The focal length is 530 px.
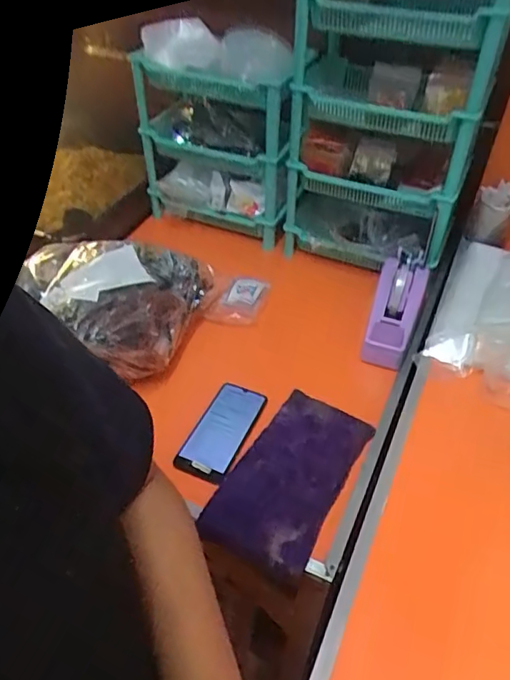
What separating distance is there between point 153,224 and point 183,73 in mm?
332

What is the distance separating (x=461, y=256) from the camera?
935 millimetres

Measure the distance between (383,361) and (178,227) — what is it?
1.877 ft

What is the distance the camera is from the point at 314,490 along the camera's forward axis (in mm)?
716

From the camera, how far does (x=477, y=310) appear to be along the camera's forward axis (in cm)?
78.8

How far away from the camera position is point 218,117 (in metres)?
1.086

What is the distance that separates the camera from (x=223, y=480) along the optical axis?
28.33 inches

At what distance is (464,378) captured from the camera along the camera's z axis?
28.85 inches

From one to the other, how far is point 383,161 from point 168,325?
487 mm

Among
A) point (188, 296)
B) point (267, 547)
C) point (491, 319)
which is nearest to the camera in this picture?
point (267, 547)

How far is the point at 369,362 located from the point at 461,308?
164mm

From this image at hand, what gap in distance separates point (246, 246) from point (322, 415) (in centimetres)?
47.5

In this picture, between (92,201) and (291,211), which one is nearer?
(291,211)

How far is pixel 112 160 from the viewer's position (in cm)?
121.2

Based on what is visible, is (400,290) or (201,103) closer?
(400,290)

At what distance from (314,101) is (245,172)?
21.5cm

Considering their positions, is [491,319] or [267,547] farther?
[491,319]

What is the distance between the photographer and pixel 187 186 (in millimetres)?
1144

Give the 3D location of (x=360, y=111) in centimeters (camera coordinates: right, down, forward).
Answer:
(17.0, -36.8, 86.2)

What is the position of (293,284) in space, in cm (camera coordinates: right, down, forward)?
(8.0, -11.4, 109.7)

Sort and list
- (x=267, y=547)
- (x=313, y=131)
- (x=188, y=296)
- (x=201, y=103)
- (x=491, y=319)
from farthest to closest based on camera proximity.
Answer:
(x=201, y=103) → (x=313, y=131) → (x=188, y=296) → (x=491, y=319) → (x=267, y=547)

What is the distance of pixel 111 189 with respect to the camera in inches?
48.73

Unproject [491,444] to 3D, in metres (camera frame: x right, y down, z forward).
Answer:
(0.324, 0.143, 0.732)
